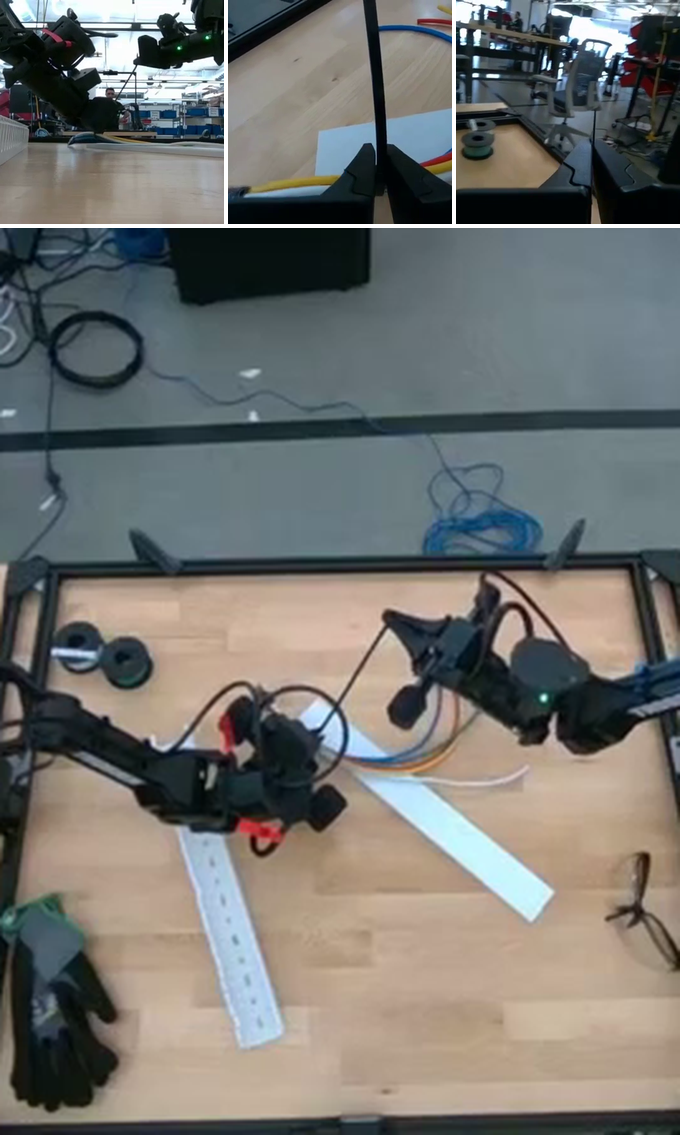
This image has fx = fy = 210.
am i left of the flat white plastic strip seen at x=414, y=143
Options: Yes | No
Yes
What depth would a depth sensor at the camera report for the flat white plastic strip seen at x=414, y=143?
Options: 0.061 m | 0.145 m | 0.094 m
0.145 m
